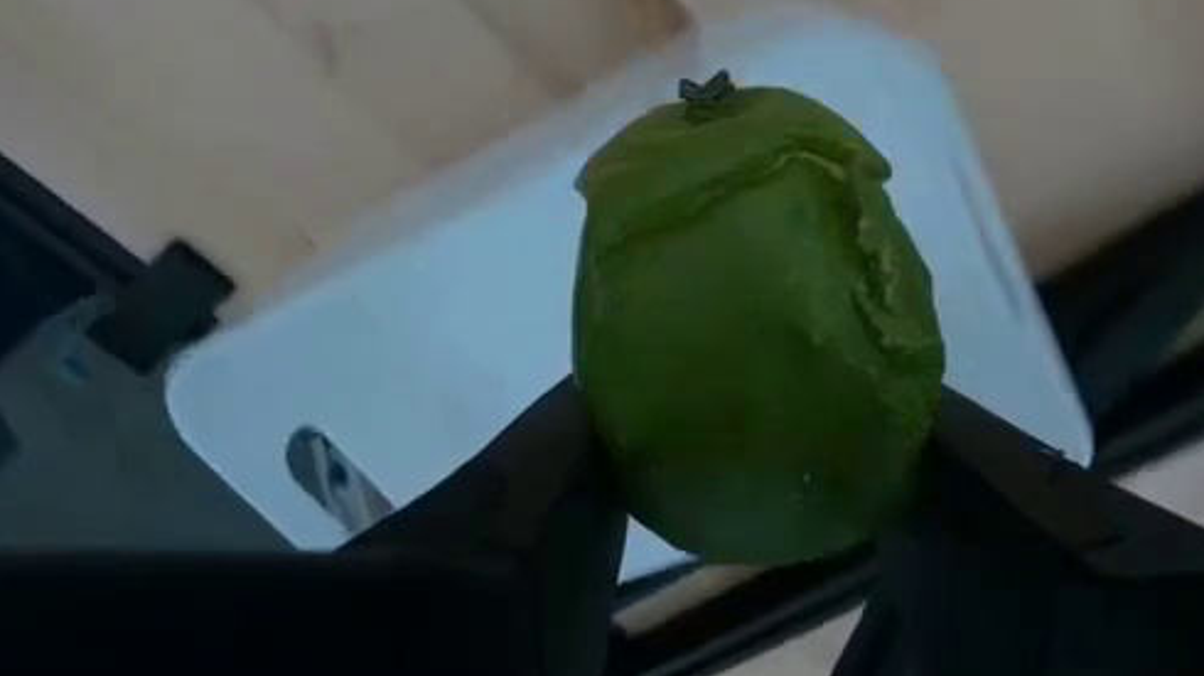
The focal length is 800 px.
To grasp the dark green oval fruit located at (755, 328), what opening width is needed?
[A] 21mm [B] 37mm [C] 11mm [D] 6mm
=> B
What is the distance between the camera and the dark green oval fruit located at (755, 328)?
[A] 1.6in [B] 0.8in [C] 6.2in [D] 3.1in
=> D
